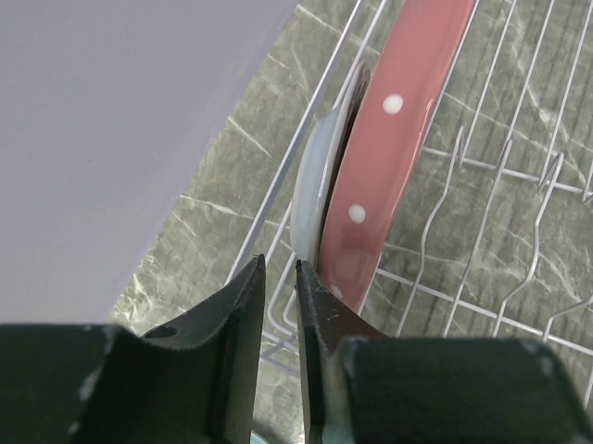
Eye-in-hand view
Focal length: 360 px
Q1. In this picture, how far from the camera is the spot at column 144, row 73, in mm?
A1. The spot at column 144, row 73 sits about 263 mm away.

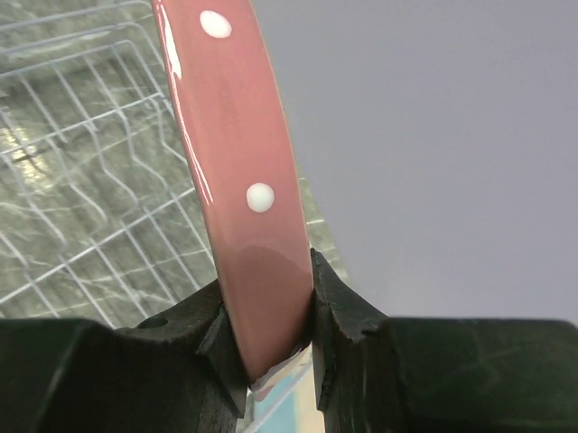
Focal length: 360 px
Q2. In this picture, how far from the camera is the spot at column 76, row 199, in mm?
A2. The spot at column 76, row 199 sits about 356 mm away.

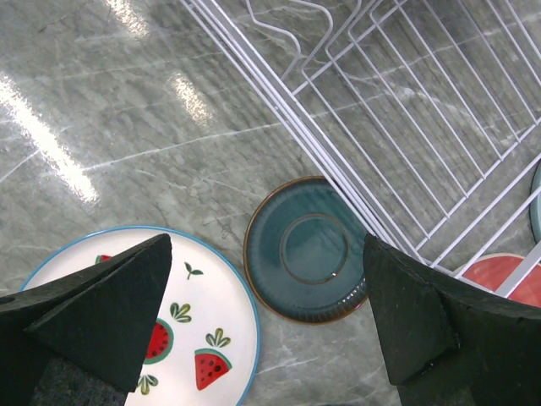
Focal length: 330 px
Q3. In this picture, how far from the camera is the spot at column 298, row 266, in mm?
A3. The spot at column 298, row 266 sits about 320 mm away.

